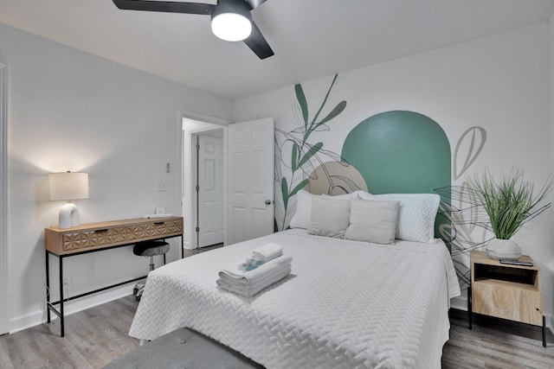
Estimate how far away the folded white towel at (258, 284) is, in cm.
134.9
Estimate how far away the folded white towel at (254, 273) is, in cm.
137.0
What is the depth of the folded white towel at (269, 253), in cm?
161.7
